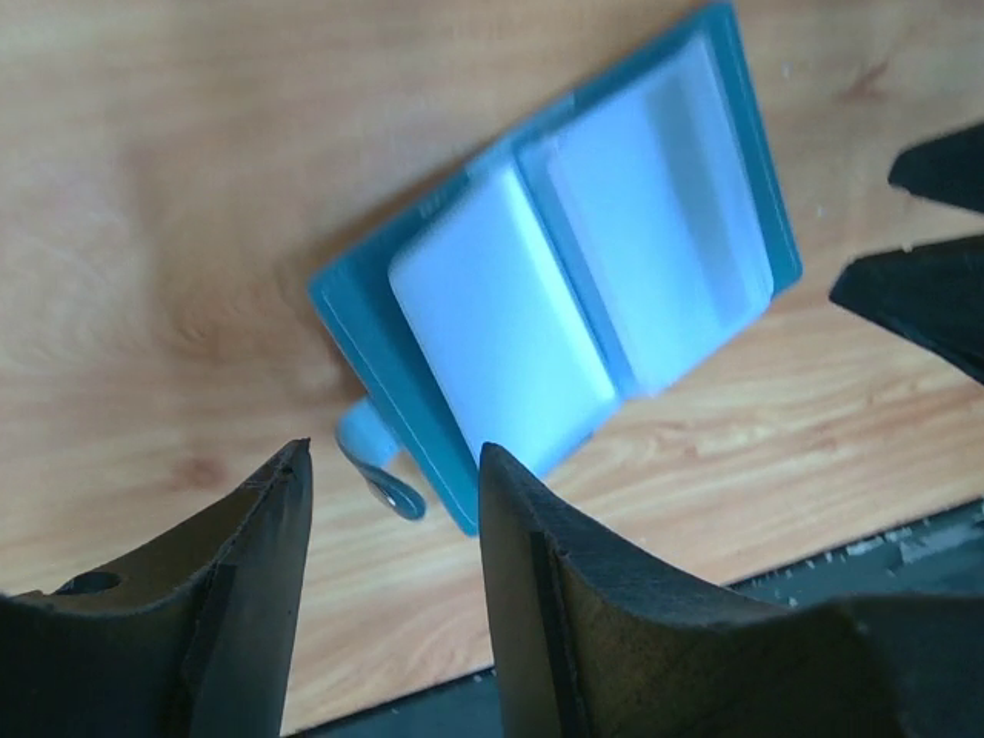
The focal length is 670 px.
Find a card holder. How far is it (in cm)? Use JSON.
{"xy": [561, 280], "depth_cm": 20.5}
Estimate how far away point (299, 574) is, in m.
0.12
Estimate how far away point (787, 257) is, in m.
0.24
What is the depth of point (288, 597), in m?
0.11
